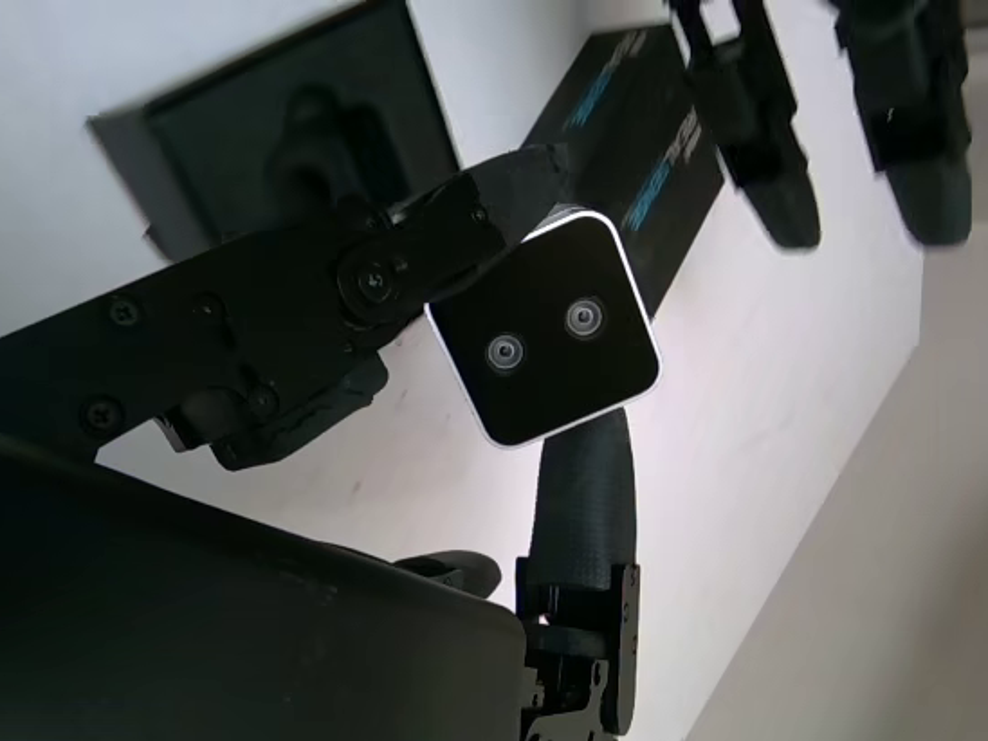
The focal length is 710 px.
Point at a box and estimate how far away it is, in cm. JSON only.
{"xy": [642, 154], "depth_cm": 31.4}
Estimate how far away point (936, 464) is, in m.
0.75
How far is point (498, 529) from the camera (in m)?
0.36
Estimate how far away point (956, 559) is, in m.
0.69
